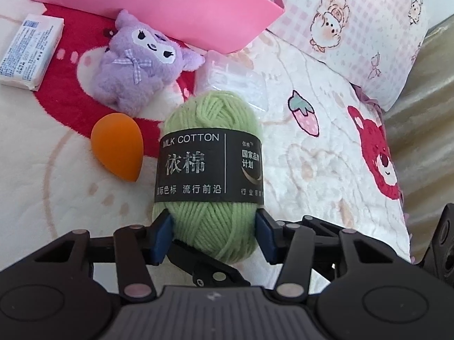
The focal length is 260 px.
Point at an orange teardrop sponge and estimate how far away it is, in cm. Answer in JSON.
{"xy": [118, 150], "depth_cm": 18.1}
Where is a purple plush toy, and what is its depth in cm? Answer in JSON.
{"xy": [140, 65], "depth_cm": 21.3}
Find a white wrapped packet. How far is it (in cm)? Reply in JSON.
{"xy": [31, 51], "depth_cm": 17.0}
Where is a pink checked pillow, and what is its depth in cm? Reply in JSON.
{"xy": [352, 19], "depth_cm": 45.7}
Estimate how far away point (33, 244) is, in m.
0.139
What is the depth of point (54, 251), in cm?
7.3
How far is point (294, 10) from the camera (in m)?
0.403
